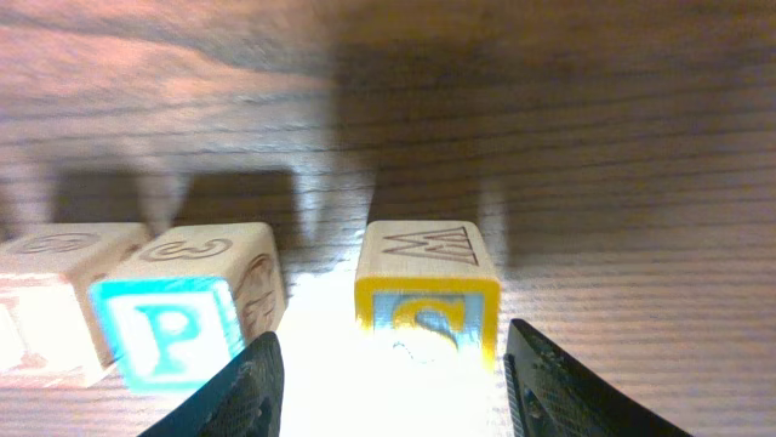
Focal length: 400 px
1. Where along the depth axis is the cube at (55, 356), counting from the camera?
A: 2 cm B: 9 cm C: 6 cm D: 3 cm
B
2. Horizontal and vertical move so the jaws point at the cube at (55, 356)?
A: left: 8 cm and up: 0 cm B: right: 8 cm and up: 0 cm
A
